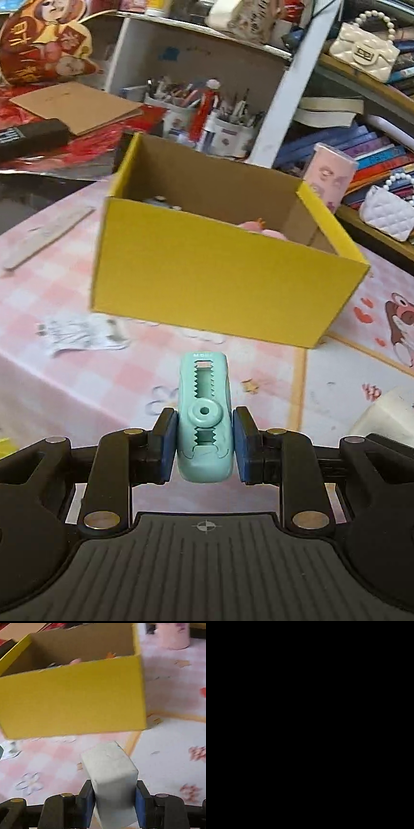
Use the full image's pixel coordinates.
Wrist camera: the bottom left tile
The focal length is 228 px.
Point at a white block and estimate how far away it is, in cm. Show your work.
Pixel: (112, 776)
Opposite edges: (94, 791), (137, 779)
Apparent size = sqrt((137 - 94)^2 + (791 - 779)^2) = 45 px
Actual size: about 2.4 cm
Depth = focal length * actual size / apparent size = 228 * 2.4 / 45 = 12.2 cm
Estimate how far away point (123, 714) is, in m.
0.322
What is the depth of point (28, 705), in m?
0.317
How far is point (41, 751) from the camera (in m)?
0.342
